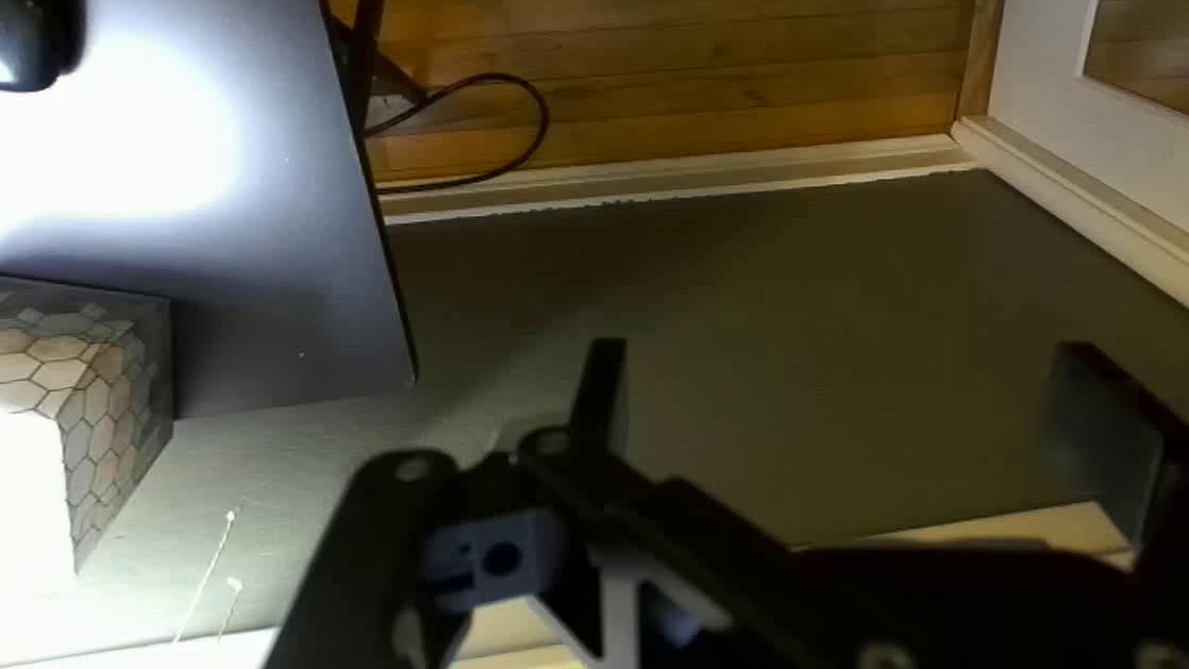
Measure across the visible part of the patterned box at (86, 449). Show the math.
True size ~ 16.0 cm
Endpoints: (86, 288), (86, 558)
Size in pixels = 558 - 288 = 270 px
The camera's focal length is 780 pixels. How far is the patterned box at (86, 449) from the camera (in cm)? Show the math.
Distance = focal length * true size / size in pixels = 780 * 16.0 / 270 = 46.2 cm
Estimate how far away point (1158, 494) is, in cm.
12.4
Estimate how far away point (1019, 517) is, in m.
0.547
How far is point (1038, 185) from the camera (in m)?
1.081
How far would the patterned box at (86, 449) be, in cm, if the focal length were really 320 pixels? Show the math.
Distance = focal length * true size / size in pixels = 320 * 16.0 / 270 = 19.0 cm
